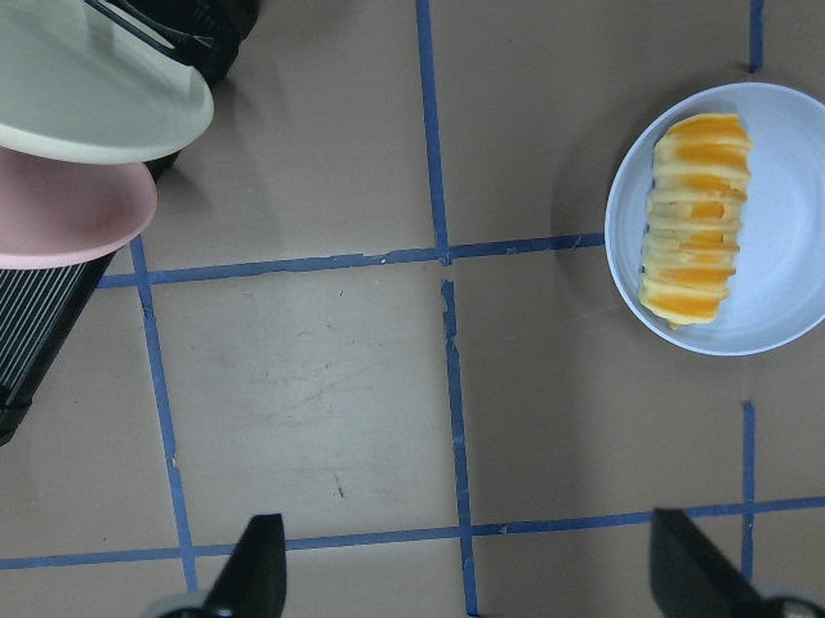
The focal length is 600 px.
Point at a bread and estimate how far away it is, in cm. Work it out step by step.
Pixel: (698, 196)
Endpoints: (679, 324), (709, 114)
Size in the image = √((709 - 679)² + (324 - 114)²) = 212 px
True size ≈ 15.1 cm
Distance from the camera = focal length × true size / size in the image = 600 × 15.1 / 212 = 42.7 cm
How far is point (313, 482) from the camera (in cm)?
50.8
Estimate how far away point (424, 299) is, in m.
0.48
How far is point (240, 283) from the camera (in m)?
0.48
